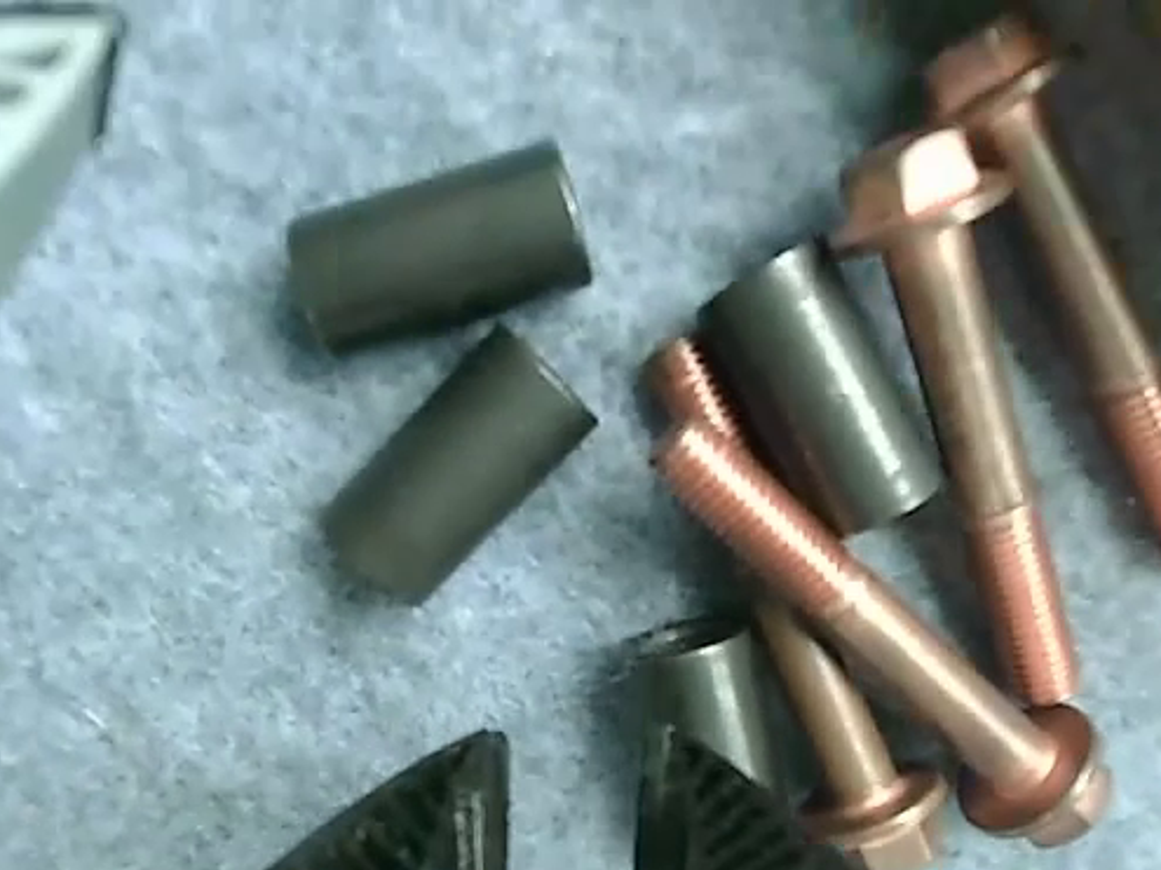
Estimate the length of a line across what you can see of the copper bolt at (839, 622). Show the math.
Physical size ≈ 6.8 cm
Edges: (678, 496), (1096, 822)
Size in the image = √((1096 − 678)² + (822 − 496)²) = 530 px
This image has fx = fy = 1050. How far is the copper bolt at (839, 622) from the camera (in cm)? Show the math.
Depth = focal length × physical size / size in the image = 1050 × 6.8 / 530 = 13.5 cm
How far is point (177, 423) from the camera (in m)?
0.141
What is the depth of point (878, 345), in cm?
12.7
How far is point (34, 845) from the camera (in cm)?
15.2
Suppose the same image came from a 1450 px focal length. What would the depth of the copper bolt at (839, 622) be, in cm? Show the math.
Depth = focal length × physical size / size in the image = 1450 × 6.8 / 530 = 18.6 cm
